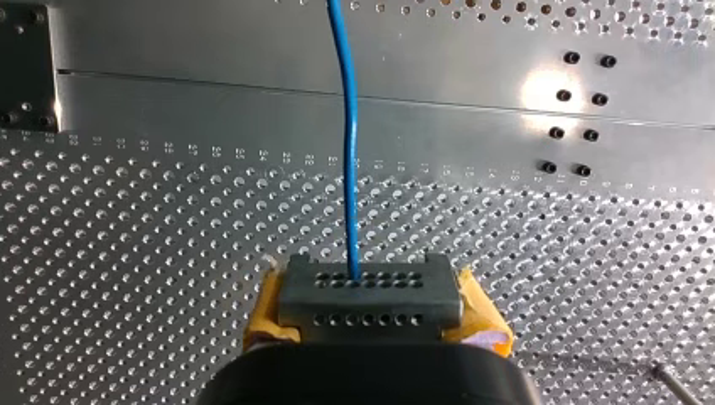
### Is the spot at (x=209, y=76) less than 9 inches away from where the picture was taken?
No.

### am i right that the spot at (x=167, y=350) is further from camera than the spot at (x=692, y=83)
Yes.

### 8 inches — is the spot at (x=221, y=340) closer than that to the camera?
No.

### what depth is the spot at (x=624, y=226) at
Answer in inches. Round it. Digits only.
18

### From this vantage point, how far off is the spot at (x=424, y=39), in inches? Round it. Digits only.
16

### Please tell me the depth of the spot at (x=402, y=215) as seen from the camera. Answer in inches. Round it. Digits only.
18

### Using depth, how far is the spot at (x=167, y=350) from the spot at (x=221, y=340), in inches? Round it. Digits only.
2

